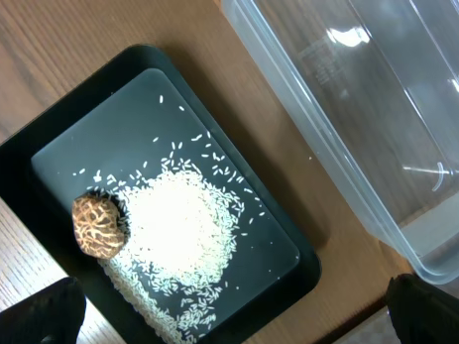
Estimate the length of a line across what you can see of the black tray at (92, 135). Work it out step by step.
True size ≈ 28.4 cm
Opposite edges: (62, 99), (245, 337)
Size in pixels = √((245 − 62)² + (337 − 99)²) = 300 px
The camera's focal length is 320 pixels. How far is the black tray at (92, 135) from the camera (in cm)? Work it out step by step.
Depth = focal length × true size / size in pixels = 320 × 28.4 / 300 = 30.3 cm
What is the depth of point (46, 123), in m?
0.29
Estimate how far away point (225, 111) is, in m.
0.32
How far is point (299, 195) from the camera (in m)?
0.33
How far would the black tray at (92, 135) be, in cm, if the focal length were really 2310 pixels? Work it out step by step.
Depth = focal length × true size / size in pixels = 2310 × 28.4 / 300 = 218.7 cm
